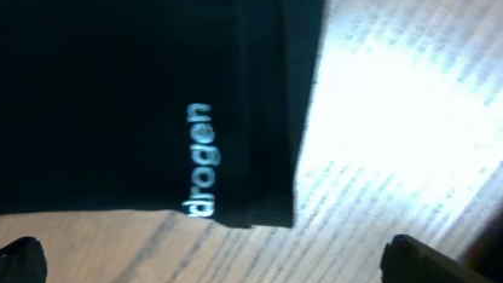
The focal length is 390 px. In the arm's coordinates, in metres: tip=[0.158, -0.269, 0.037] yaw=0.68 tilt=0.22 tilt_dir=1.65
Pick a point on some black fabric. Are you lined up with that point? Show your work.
Black fabric: pixel (74, 38)
Going straight down, the gripper lands at: (200, 197)
Offset right in the image ≈ -0.037 m
Offset up in the image ≈ 0.049 m
Image right, in the arm's axes = (cos(yaw), sin(yaw)) = (cos(0.68), sin(0.68)) = (0.778, 0.629)
Image up, in the arm's axes = (-sin(yaw), cos(yaw)) = (-0.629, 0.778)
Move = offset right × image right + offset up × image up = -0.037 × (0.778, 0.629) + 0.049 × (-0.629, 0.778) = (-0.060, 0.015) m
Goal = tip + move = (0.158, -0.269) + (-0.060, 0.015) = (0.098, -0.254) m
Length of the move = √((-0.060)² + 0.015²) = 0.062 m
Lined up (within 0.02 m)? 0.062 ≥ 0.02, so no
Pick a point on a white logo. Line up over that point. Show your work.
White logo: pixel (206, 155)
Going straight down, the gripper lands at: (200, 197)
Offset right in the image ≈ 0.002 m
Offset up in the image ≈ 0.014 m
Image right, in the arm's axes = (cos(yaw), sin(yaw)) = (cos(0.68), sin(0.68)) = (0.778, 0.629)
Image up, in the arm's axes = (-sin(yaw), cos(yaw)) = (-0.629, 0.778)
Move = offset right × image right + offset up × image up = 0.002 × (0.778, 0.629) + 0.014 × (-0.629, 0.778) = (-0.007, 0.012) m
Goal = tip + move = (0.158, -0.269) + (-0.007, 0.012) = (0.151, -0.257) m
Length of the move = √((-0.007)² + 0.012²) = 0.014 m
Lined up before moving (within 0.02 m)? 0.014 < 0.02, so yes
